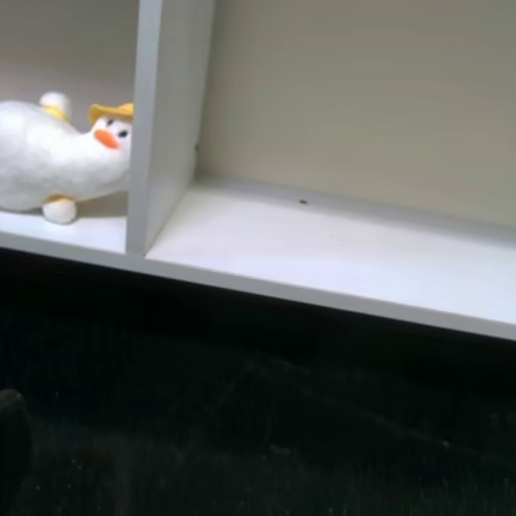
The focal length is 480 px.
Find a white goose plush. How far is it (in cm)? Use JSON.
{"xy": [44, 166], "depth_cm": 31.4}
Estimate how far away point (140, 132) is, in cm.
27.3
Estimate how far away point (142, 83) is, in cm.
26.1
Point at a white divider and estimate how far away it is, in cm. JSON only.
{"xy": [175, 16], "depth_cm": 28.2}
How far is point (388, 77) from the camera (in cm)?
44.1
